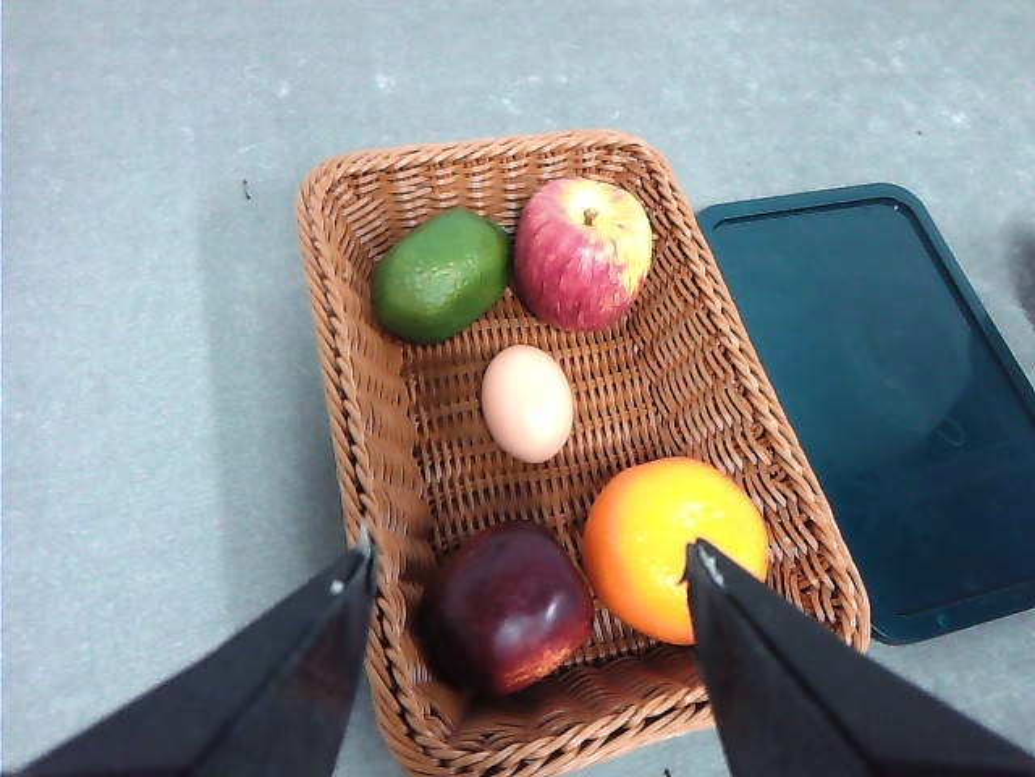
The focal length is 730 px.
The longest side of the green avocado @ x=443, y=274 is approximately 7.5 centimeters.
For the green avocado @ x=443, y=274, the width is 5.3 centimeters.
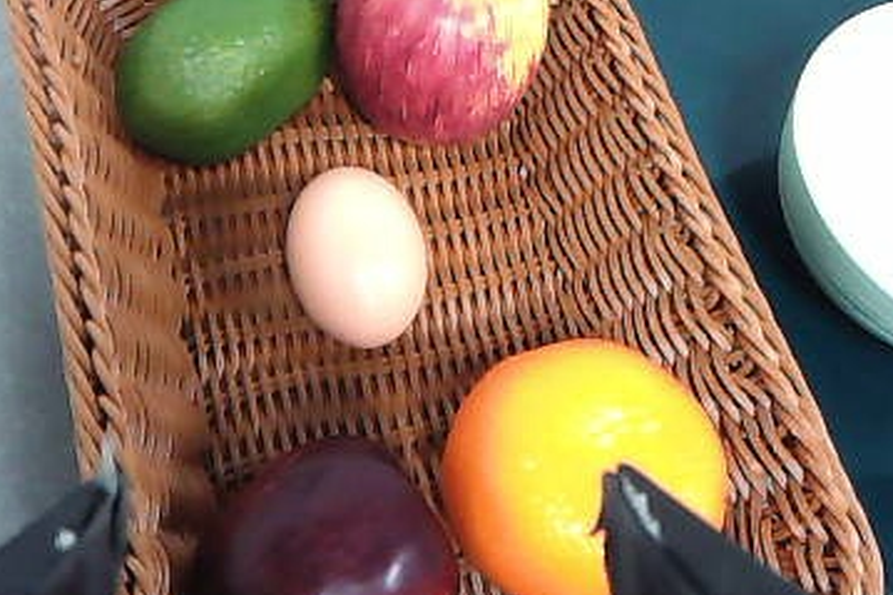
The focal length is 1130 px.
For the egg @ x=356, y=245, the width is 4.3 centimeters.
